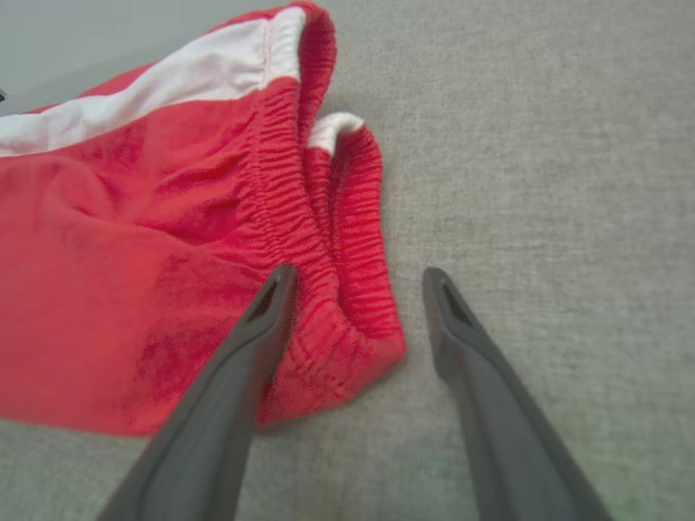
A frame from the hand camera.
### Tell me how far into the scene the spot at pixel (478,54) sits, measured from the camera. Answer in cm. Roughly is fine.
The depth is 15 cm.

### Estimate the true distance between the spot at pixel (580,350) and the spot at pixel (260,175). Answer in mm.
Straight line: 95 mm.

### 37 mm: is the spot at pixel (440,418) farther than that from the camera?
yes

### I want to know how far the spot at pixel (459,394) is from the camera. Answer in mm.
It's roughly 75 mm from the lens.

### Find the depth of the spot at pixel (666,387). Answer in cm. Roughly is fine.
Looks like 7 cm.

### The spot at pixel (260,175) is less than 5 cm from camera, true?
no

